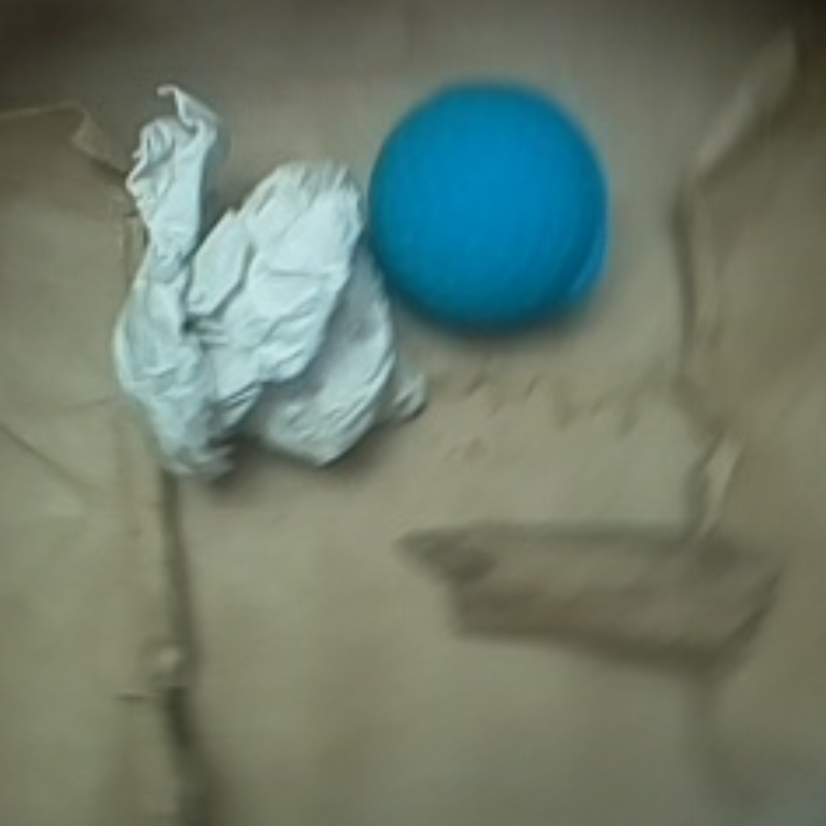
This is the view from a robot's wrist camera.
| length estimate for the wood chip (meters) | 0.06 |
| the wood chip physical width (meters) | 0.02 |
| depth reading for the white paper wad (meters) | 0.17 |
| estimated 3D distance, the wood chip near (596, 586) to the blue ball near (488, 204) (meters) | 0.07 |
